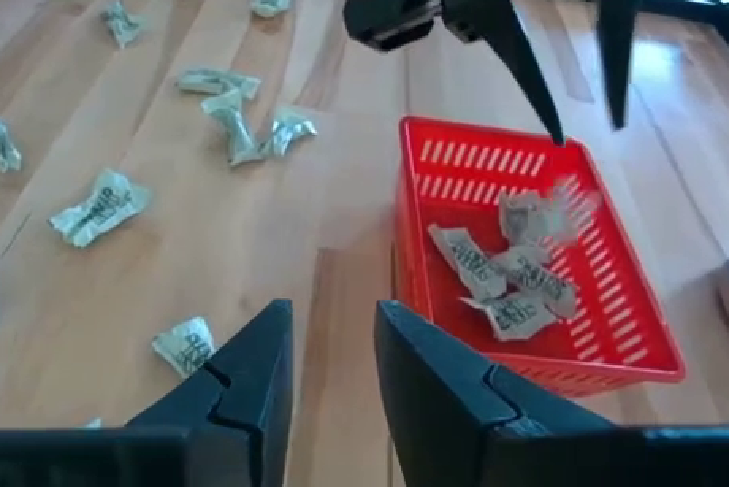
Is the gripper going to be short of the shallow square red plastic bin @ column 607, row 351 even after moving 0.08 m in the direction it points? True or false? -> True.
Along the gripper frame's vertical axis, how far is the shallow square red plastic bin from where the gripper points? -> Down 0.08 m.
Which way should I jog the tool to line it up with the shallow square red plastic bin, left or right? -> Right.
